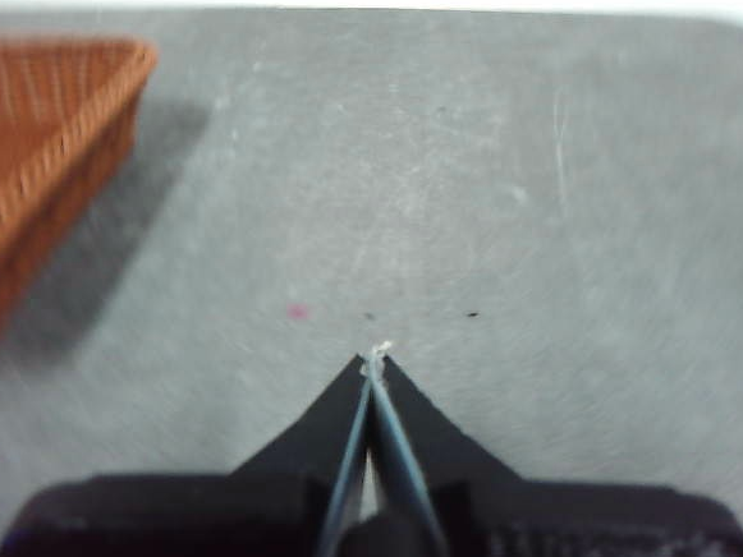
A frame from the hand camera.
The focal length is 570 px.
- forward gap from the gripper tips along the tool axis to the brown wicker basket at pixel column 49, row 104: 0.321m.
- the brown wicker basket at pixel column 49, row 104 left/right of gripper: Left.
